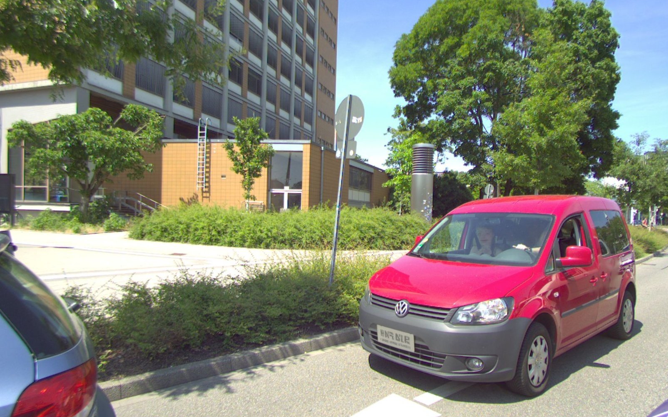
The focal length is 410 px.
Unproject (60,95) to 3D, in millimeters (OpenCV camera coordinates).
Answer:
(-2968, -1181, 4411)

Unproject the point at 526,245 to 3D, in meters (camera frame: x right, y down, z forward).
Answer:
(2.27, 0.43, 4.94)

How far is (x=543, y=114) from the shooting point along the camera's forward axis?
36.1 feet

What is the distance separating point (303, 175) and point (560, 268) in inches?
758

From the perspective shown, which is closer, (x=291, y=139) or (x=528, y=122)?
(x=528, y=122)

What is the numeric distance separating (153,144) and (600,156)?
3213 centimetres

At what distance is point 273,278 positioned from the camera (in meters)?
5.65

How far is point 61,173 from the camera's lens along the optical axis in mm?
19790

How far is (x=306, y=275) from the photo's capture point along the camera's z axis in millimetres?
5752

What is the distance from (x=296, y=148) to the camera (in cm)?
2288

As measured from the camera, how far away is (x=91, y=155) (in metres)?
20.9

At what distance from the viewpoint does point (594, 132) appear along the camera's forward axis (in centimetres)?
3292

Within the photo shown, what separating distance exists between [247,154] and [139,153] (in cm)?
736

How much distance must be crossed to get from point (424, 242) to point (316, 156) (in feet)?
61.9

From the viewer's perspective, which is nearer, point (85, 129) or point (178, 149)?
point (85, 129)

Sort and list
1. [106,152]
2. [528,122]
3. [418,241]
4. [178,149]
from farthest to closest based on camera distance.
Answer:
1. [178,149]
2. [106,152]
3. [528,122]
4. [418,241]

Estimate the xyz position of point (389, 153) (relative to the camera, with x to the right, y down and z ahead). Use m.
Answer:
(2.97, -2.86, 22.50)

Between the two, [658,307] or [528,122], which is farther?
[528,122]

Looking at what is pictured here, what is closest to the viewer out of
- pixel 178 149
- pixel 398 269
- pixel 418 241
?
pixel 398 269

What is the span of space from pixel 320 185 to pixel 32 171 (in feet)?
47.1

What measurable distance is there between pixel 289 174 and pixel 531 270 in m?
23.4

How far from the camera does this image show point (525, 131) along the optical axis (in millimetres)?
10925

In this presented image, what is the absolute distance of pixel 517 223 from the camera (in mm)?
6067
